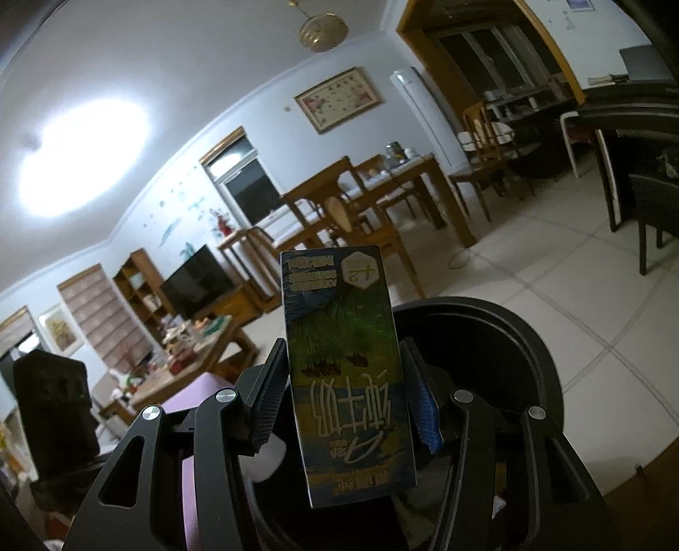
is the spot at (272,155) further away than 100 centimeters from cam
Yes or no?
yes

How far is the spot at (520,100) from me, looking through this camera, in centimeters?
about 215.7 centimeters

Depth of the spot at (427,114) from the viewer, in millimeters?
about 2572 millimeters

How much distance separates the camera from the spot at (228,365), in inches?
about 81.1 inches

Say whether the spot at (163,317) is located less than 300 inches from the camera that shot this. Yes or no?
yes

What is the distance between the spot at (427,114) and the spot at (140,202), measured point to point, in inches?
about 174.9 inches

